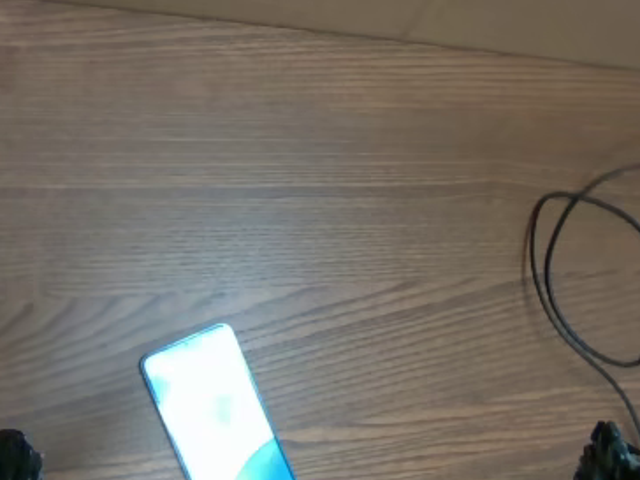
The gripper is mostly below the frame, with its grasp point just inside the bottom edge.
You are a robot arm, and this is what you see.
Input: Camera view: the phone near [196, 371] left or right of the gripper? Reply in plain English.
Output: Pretty sure it's left.
Input: Along the gripper's axis, how far is the phone ahead of the jaws? No need to be exact. Reply in plain English.
Output: Something like 0.29 m.
